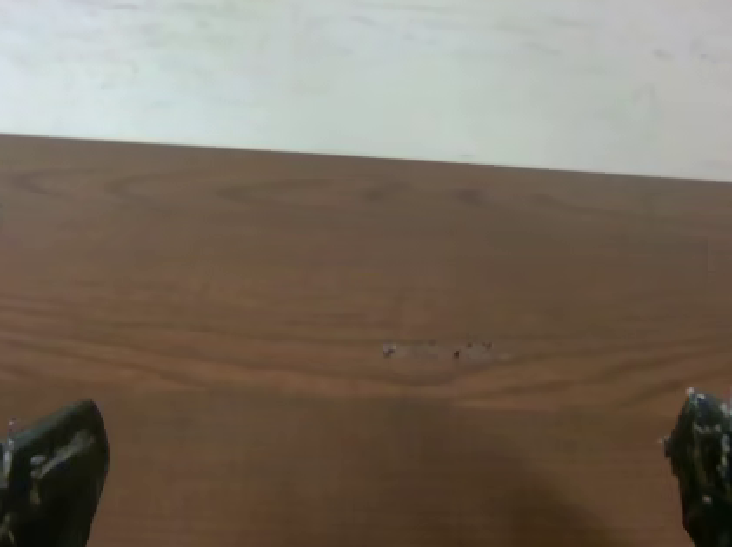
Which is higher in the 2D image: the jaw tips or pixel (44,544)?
the jaw tips
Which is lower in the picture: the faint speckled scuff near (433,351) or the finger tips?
the finger tips
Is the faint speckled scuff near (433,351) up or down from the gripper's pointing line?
down
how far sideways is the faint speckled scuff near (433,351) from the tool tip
3.4 centimetres right
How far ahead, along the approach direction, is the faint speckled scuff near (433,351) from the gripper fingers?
about 23.0 centimetres
